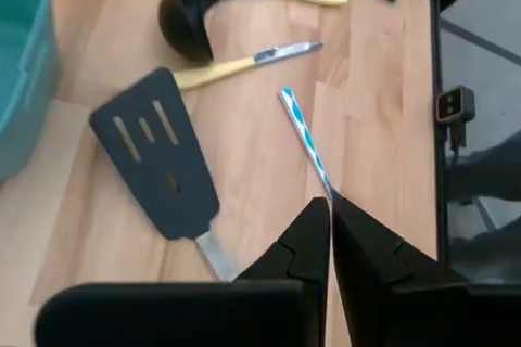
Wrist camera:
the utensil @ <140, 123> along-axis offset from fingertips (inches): 8
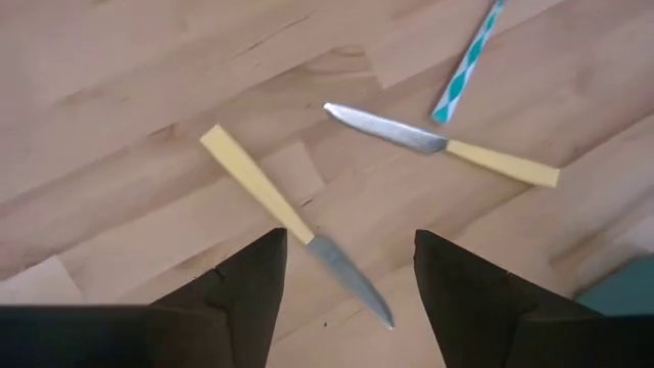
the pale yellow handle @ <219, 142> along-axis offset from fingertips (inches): 5
